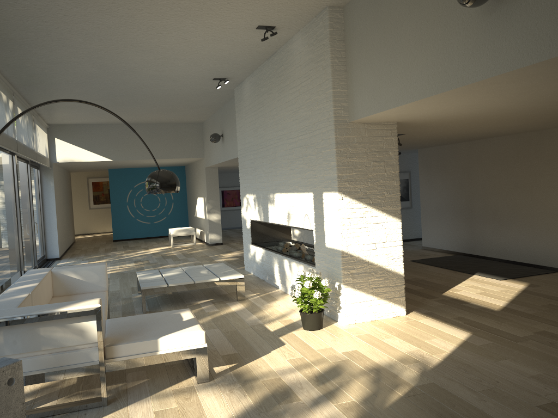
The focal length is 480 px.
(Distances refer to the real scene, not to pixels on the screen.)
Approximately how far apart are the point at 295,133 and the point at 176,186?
2.03 m

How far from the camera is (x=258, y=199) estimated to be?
717 centimetres

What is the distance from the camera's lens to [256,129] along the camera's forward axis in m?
7.01

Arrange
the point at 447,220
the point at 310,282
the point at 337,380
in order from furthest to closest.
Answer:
the point at 447,220
the point at 310,282
the point at 337,380

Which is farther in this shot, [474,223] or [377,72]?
[474,223]

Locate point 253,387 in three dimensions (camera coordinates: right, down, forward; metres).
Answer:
(-0.18, 1.27, 3.32)

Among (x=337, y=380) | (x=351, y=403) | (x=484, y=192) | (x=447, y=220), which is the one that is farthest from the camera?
(x=447, y=220)

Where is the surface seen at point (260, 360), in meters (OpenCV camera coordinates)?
(-0.15, 1.25, 3.85)

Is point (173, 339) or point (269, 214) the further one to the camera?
point (269, 214)

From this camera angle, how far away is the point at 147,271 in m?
6.69

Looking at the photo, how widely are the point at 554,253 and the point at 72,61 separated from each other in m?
6.79

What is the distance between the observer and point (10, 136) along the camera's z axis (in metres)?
6.70

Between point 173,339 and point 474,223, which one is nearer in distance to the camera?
point 173,339

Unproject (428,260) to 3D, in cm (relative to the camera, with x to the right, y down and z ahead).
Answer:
(247, 96, 797)

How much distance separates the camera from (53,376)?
3.13m

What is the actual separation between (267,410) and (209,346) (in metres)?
1.40

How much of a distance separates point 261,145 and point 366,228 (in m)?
2.62

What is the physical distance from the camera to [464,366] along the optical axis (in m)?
3.49

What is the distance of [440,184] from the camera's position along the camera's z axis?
8.81m

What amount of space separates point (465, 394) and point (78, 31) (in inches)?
186

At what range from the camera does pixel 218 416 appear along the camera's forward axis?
293 centimetres

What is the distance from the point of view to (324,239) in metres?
4.96

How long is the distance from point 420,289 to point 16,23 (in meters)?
5.26
